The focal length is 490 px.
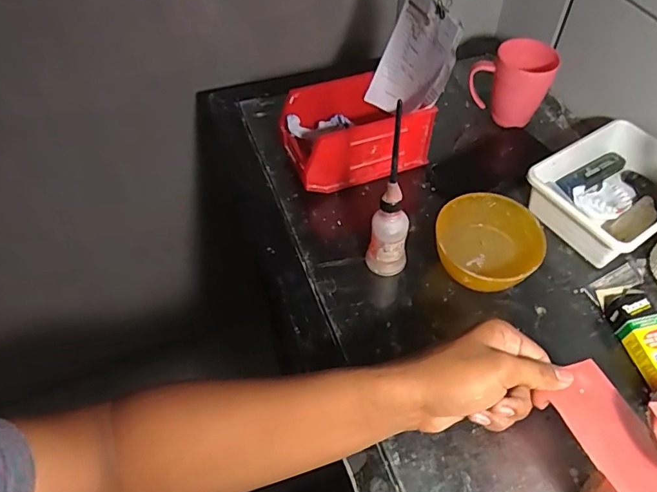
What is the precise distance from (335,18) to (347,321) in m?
0.51

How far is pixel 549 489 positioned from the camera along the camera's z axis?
392 millimetres

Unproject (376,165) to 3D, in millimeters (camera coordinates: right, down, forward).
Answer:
(61, -98, 596)

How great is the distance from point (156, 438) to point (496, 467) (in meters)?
0.28

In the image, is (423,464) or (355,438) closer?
(355,438)

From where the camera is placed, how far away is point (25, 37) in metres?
0.70

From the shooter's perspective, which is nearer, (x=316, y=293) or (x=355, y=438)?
(x=355, y=438)

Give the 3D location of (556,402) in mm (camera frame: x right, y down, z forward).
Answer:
(168, 116, 342)

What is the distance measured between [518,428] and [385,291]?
0.605ft

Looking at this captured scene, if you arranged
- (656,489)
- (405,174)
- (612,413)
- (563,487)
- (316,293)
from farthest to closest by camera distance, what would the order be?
1. (405,174)
2. (316,293)
3. (563,487)
4. (612,413)
5. (656,489)

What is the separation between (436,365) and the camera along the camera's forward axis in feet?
1.12

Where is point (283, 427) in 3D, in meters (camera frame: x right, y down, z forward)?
(-0.032, 0.135, 0.366)

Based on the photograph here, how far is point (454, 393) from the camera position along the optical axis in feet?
1.09

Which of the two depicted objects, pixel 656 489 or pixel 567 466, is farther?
pixel 567 466

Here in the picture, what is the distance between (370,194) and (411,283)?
129 mm

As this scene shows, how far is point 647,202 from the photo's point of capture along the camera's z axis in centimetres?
54.6

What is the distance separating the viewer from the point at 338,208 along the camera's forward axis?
0.59m

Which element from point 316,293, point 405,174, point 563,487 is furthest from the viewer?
point 405,174

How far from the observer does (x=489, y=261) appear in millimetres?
528

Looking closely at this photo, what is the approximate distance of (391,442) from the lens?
1.389 feet

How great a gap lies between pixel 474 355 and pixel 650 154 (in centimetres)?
42.4

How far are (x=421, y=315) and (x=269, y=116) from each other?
1.179 feet

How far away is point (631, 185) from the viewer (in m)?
0.59
